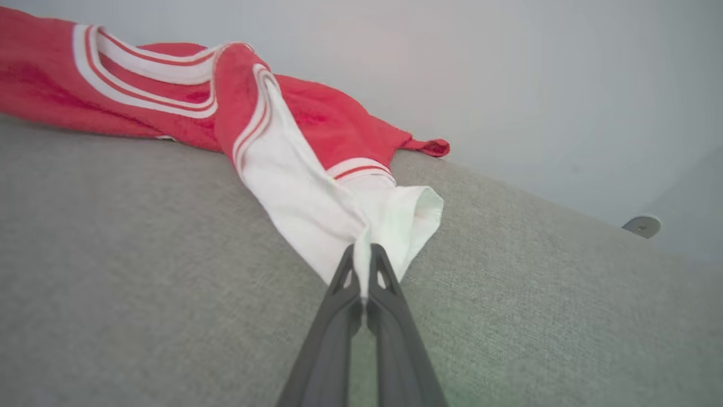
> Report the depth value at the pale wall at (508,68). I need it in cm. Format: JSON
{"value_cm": 31.8}
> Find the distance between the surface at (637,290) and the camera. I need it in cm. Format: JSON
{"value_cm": 18.4}
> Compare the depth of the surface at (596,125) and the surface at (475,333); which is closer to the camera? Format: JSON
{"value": "surface at (475,333)"}
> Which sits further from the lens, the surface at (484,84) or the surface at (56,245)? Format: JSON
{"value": "surface at (484,84)"}
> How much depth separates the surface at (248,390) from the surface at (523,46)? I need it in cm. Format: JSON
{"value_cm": 18.7}
